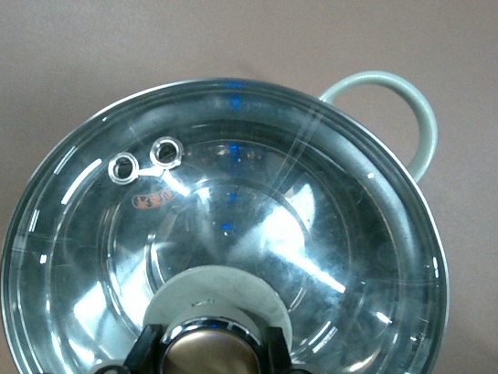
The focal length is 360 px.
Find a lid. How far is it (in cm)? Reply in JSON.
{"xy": [305, 229], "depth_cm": 21.3}
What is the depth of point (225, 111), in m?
0.175
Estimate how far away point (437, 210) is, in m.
0.311
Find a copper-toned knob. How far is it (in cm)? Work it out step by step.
Pixel: (211, 366)
Endpoints: (162, 372), (259, 372)
Size in the image = 259 - 162 = 97 px
Actual size ≈ 3.7 cm
Distance from the camera = focal length * actual size / size in the image = 360 * 3.7 / 97 = 13.7 cm
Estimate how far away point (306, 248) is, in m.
0.215
